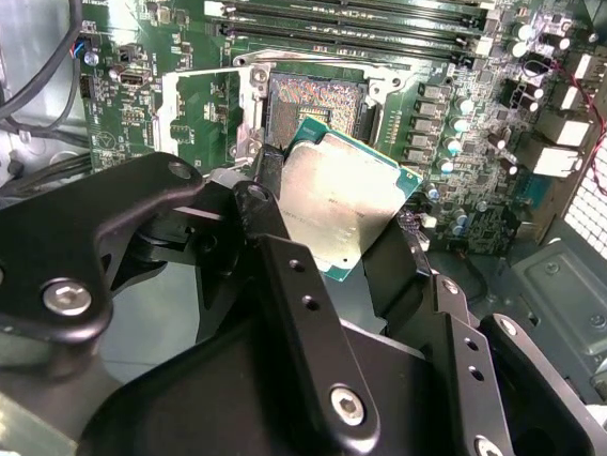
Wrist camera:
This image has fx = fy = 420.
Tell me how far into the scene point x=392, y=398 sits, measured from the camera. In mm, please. 79 mm
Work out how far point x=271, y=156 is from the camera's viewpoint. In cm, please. 13.8 cm
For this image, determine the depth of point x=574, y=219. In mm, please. 257 mm
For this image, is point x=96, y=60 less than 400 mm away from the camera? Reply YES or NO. YES
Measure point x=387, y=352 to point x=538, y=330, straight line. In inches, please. 7.6 in
